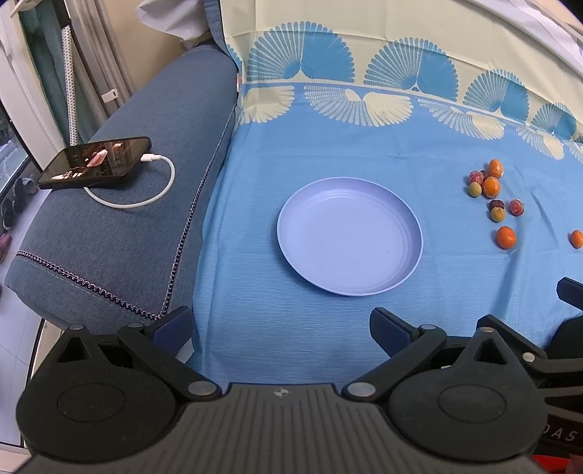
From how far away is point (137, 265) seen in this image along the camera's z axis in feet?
0.804

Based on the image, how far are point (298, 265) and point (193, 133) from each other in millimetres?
254

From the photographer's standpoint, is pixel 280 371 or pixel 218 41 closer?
pixel 280 371

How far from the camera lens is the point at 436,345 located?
0.078 metres

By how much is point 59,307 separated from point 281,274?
0.854 feet

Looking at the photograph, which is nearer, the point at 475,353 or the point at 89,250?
the point at 475,353

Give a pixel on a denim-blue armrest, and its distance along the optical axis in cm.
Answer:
(120, 225), 23.8 cm

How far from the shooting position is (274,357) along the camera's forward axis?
0.939 feet

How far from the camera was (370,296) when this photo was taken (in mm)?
319

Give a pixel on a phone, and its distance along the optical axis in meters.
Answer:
[95, 163], 0.250 meters

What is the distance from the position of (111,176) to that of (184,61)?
1.452ft

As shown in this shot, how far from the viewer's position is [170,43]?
68.0cm

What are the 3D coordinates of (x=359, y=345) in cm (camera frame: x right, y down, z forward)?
(8.6, 11.7, 28.6)

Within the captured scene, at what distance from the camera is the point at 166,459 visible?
35 mm

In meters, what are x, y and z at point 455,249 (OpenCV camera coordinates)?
(0.256, 0.010, 0.346)

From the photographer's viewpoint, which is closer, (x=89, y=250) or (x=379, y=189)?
(x=89, y=250)

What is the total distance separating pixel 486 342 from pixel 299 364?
0.236m

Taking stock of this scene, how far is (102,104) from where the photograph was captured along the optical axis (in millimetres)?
606

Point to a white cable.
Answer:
(172, 177)

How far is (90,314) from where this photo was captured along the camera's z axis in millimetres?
190
